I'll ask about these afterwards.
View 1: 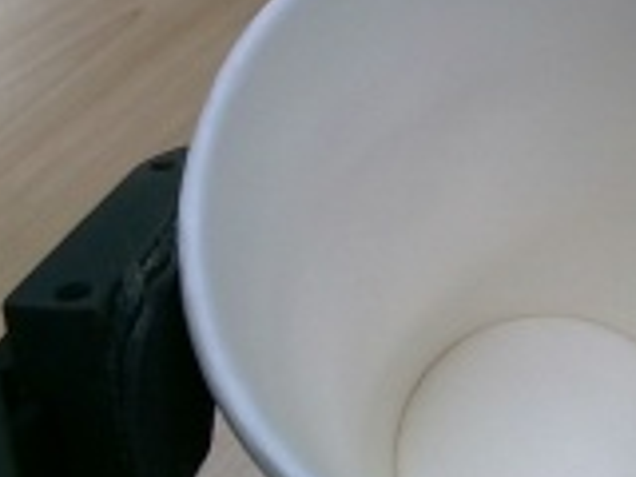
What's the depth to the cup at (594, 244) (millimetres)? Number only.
132
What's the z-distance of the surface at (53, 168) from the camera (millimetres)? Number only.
262
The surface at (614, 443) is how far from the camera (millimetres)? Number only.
134
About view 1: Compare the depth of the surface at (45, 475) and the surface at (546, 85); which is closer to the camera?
surface at (45, 475)
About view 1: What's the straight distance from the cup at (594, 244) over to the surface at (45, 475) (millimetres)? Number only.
87
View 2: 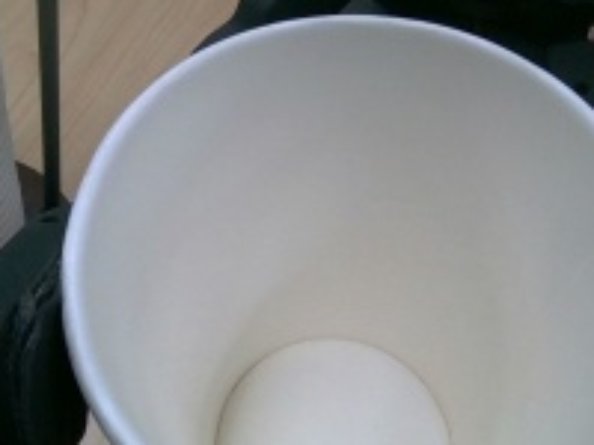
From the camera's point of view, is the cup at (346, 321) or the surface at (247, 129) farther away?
cup at (346, 321)
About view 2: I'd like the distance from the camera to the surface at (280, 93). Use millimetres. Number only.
98
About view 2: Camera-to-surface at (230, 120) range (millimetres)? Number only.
97
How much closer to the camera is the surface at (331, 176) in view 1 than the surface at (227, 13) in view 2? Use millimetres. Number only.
319
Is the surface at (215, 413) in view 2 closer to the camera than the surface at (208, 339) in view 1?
No
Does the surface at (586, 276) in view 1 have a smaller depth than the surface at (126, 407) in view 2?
No
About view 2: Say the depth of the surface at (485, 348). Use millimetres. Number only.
116
